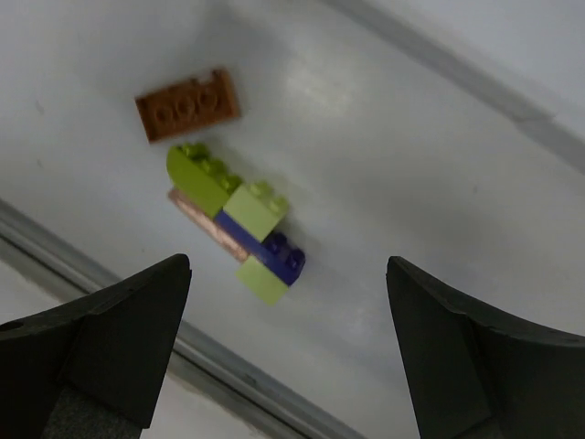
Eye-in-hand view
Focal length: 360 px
1. Please work out how wide the lime green brick @ <265, 283> is. In mm, please.
Around 18 mm, I'd say.
2. What's the physical length of the lime green brick @ <265, 283>? In mm, please.
It comes to about 31 mm.
3. At what distance from the camera does the lime green brick @ <265, 283> appear? In mm, please.
I'd estimate 224 mm.
4. Please tell me the depth of the lime green lego @ <197, 174> as seen from the camera. In mm, please.
Approximately 217 mm.
5. Between the lime green lego @ <197, 174> and the lime green brick @ <265, 283>, what's the distance? In mm, please.
79 mm or so.
